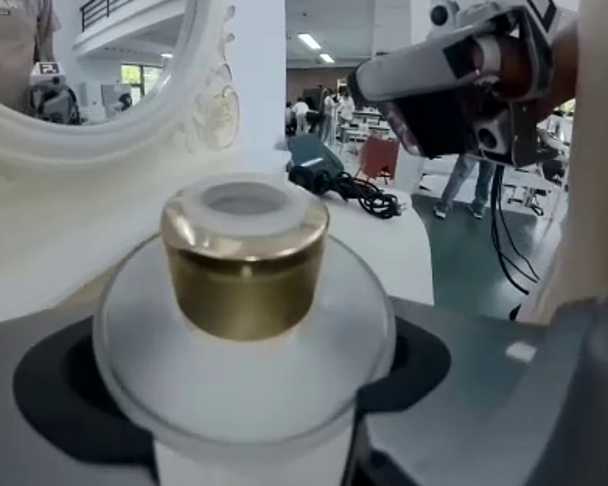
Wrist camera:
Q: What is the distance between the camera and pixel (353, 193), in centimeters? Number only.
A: 49.1
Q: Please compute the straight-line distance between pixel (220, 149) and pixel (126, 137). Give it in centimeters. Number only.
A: 23.4
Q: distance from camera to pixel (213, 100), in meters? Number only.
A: 0.362
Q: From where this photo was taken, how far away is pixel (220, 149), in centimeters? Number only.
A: 43.5
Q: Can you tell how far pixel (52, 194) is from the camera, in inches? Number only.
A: 6.1
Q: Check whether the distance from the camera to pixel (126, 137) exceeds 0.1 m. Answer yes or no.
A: Yes.
